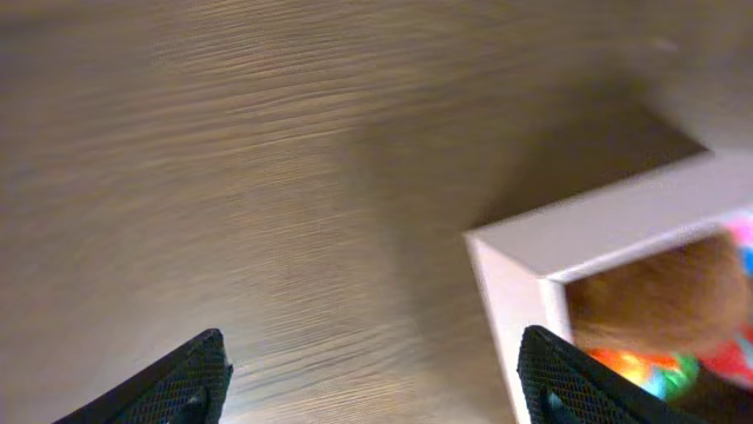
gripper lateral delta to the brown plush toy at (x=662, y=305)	Right: 0.157 m.
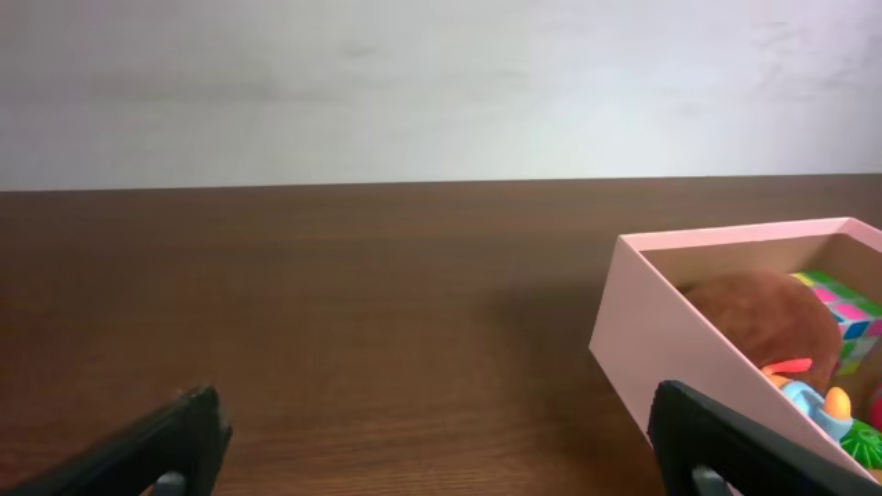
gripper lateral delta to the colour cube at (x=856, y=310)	Right: 0.283 m.
